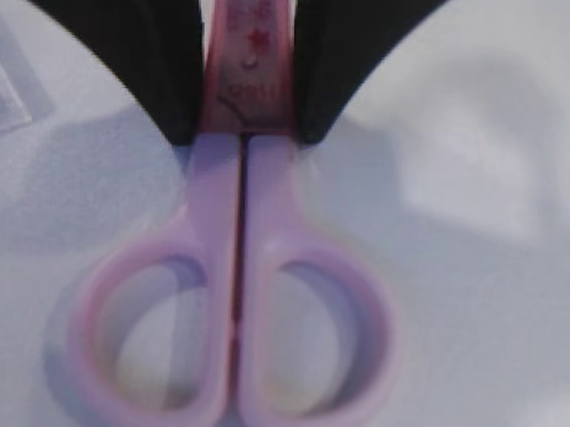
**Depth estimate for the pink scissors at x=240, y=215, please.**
10.6 centimeters

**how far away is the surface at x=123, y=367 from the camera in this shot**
9.3 centimeters

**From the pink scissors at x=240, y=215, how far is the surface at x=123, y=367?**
3.3 centimeters

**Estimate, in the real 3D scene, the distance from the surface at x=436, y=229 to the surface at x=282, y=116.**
3.5 centimeters

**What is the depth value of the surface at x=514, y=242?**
11.3 centimeters

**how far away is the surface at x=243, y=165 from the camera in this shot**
11.1 centimeters

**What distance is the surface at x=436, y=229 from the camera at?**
11.3 centimeters

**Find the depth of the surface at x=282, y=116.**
11.2 centimeters

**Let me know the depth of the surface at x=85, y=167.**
11.3 centimeters

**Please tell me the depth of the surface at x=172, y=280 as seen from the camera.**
10.1 centimeters

